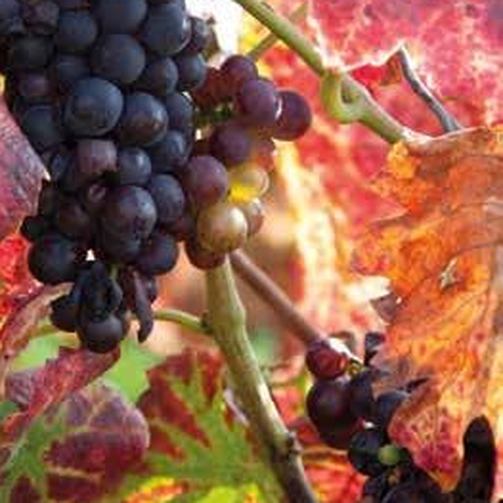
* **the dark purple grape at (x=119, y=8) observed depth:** 73.5 cm
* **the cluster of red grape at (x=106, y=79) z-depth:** 73.4 cm
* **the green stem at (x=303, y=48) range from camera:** 78.1 cm
